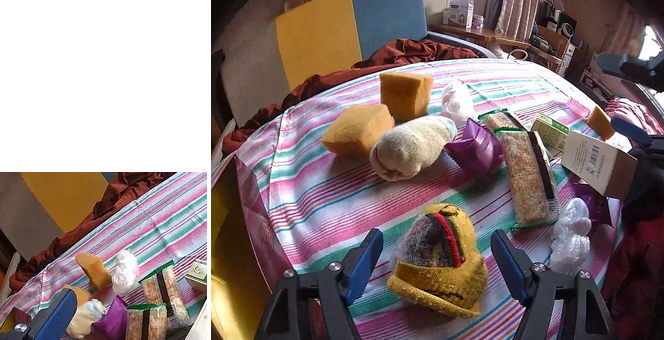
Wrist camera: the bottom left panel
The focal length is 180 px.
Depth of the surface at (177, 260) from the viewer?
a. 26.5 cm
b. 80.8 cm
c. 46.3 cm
a.
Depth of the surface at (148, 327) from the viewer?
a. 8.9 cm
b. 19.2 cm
b.
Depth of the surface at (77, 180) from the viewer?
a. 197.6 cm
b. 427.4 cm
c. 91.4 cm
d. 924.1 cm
c.
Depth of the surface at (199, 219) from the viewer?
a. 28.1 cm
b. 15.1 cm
a.
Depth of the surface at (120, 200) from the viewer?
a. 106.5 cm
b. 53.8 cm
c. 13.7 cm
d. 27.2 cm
b.
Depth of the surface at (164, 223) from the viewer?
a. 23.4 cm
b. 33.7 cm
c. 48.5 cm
b.
